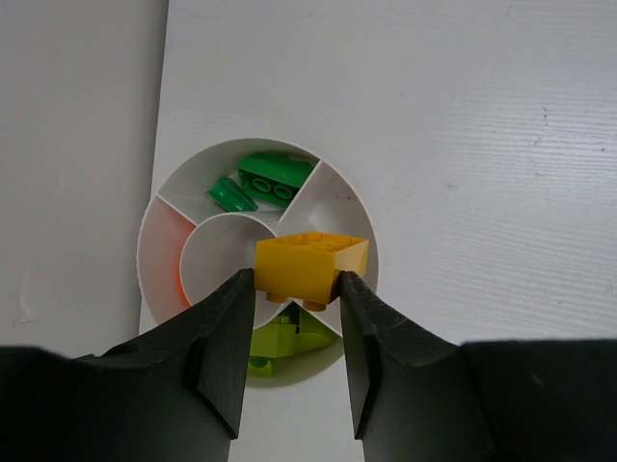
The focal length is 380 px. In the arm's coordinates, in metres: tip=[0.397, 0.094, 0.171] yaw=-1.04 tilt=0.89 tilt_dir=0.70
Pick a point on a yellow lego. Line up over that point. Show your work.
Yellow lego: at (301, 267)
Spot straight below the gripper: (296, 277)
Offset right in the image ≈ 0.003 m
Offset up in the image ≈ 0.004 m
Image right, in the arm's axes = (cos(yaw), sin(yaw)) = (cos(-1.04), sin(-1.04)) = (0.506, -0.862)
Image up, in the arm's axes = (-sin(yaw), cos(yaw)) = (0.862, 0.506)
Move = offset right · image right + offset up · image up = 0.003 · (0.506, -0.862) + 0.004 · (0.862, 0.506) = (0.005, -0.001) m
Goal = tip + move = (0.397, 0.094) + (0.005, -0.001) = (0.402, 0.093) m
Length of the move = √(0.005² + (-0.001)²) = 0.005 m
Lined up before the move (within 0.02 m)? 0.005 < 0.02, so yes
